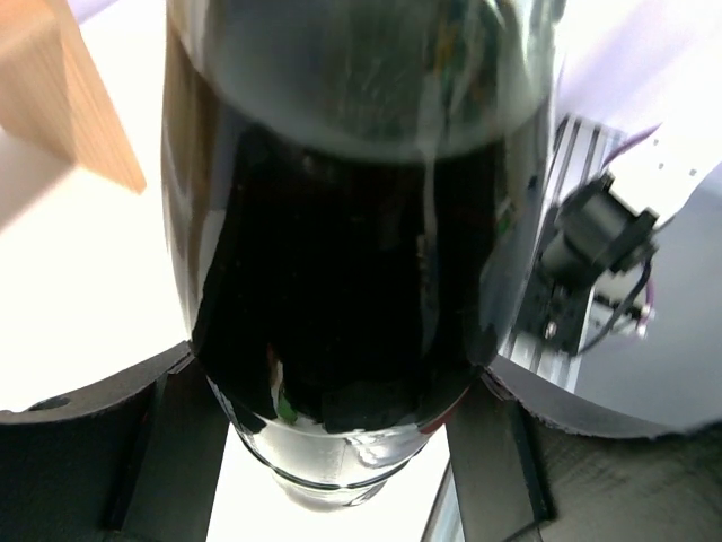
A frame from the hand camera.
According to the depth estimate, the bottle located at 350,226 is six centimetres from the camera.
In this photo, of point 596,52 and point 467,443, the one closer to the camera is point 467,443.
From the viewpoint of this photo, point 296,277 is seven centimetres away.
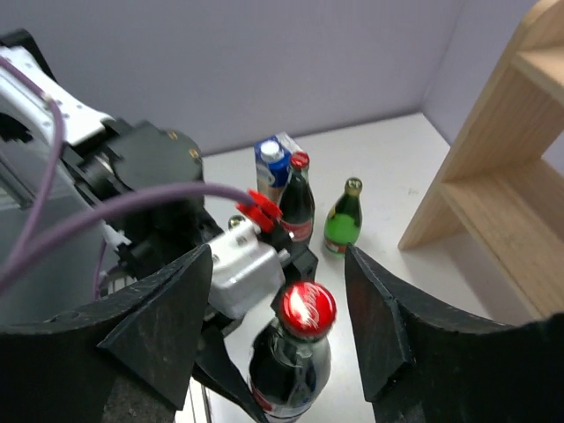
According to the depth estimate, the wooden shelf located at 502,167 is fifty-six centimetres from the camera.
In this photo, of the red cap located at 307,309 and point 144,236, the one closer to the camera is the red cap located at 307,309.
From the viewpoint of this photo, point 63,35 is fifty-six centimetres away.
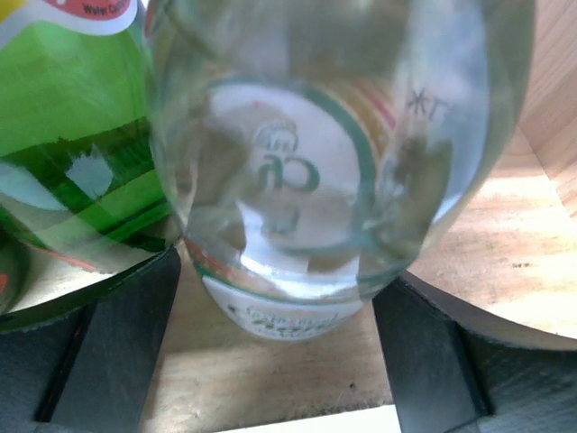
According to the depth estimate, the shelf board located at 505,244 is seventeen centimetres from the camera.
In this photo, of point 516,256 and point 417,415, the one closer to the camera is point 417,415.
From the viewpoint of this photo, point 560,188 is nineteen centimetres away.
